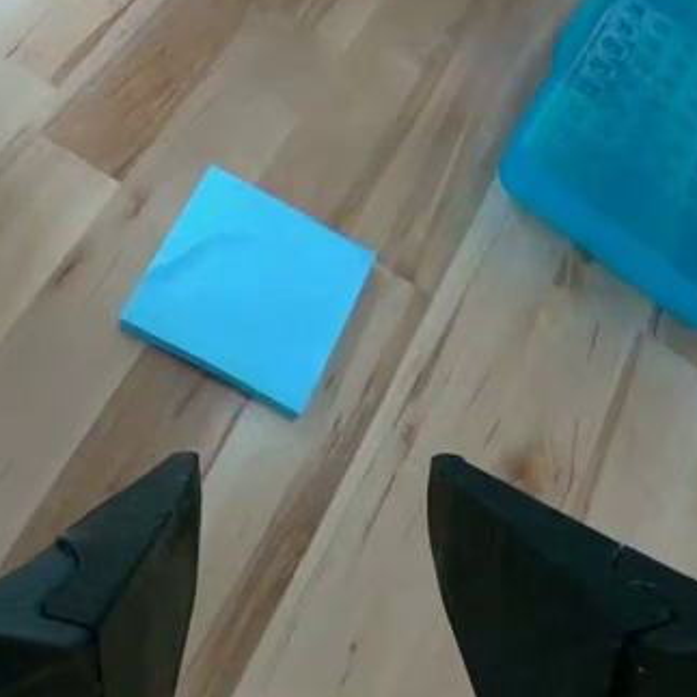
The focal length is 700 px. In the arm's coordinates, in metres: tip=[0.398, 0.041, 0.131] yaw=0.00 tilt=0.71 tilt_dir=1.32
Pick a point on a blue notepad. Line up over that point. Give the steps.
Blue notepad: pixel (247, 294)
Spot straight below the gripper: (206, 559)
Offset right in the picture ≈ 0.011 m
Offset up in the picture ≈ 0.098 m
Picture right, in the arm's axes = (cos(yaw), sin(yaw)) = (cos(0.00), sin(0.00)) = (1.000, 0.000)
Picture up, in the arm's axes = (-sin(yaw), cos(yaw)) = (0.000, 1.000)
Move = offset right * picture right + offset up * picture up = 0.011 * (1.000, 0.000) + 0.098 * (0.000, 1.000) = (0.011, 0.098) m
Target = tip + move = (0.398, 0.041) + (0.011, 0.098) = (0.409, 0.139) m
Length of the move = sqrt(0.011^2 + 0.098^2) = 0.099 m
Lined up before the move (within 0.02 m)? 0.099 >= 0.02, so no
